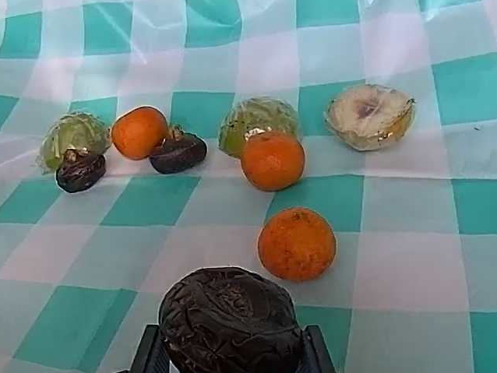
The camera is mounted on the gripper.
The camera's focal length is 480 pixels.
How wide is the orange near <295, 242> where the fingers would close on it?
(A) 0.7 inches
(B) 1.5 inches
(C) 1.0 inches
(B) 1.5 inches
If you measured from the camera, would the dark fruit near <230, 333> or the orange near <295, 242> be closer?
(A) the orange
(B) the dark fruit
(B) the dark fruit
